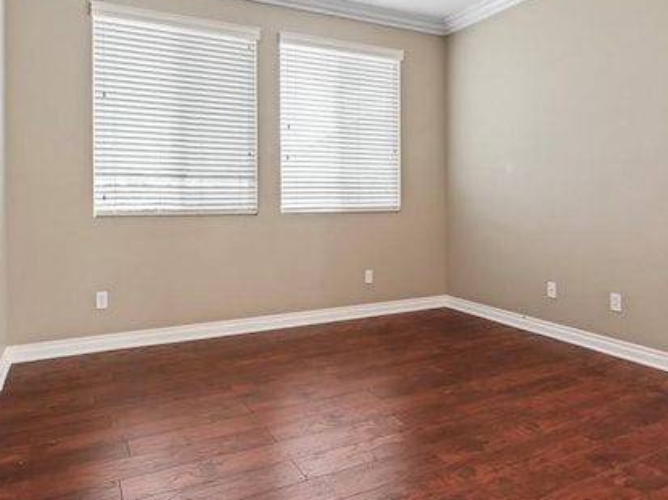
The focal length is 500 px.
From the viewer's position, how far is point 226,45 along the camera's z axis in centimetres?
385

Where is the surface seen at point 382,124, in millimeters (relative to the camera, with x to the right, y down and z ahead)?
(454, -1185, 4631)

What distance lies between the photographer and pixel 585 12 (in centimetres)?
349

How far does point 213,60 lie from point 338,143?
127 centimetres

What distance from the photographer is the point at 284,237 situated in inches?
165

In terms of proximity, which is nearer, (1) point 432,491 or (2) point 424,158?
(1) point 432,491

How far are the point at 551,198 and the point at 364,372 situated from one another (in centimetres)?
203

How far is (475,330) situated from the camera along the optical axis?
409cm

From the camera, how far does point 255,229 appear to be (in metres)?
4.07

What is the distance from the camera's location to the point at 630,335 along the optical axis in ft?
11.0

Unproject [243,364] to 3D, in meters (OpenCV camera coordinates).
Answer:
(-0.58, 0.73, 3.29)

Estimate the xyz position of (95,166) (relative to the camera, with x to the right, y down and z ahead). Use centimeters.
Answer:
(-167, -59, 349)

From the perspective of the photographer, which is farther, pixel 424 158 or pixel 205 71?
pixel 424 158

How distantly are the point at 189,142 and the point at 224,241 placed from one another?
81cm

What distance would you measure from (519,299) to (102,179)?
339 cm

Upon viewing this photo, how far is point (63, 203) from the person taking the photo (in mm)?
3421

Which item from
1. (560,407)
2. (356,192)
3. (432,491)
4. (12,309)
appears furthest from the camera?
(356,192)

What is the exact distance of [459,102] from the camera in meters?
4.74

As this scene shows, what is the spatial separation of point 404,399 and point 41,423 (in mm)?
1787

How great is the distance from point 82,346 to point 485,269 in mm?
3323

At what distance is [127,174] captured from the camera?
11.8ft

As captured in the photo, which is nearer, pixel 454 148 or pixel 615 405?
pixel 615 405

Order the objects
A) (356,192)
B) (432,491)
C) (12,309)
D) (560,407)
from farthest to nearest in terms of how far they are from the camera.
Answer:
(356,192), (12,309), (560,407), (432,491)
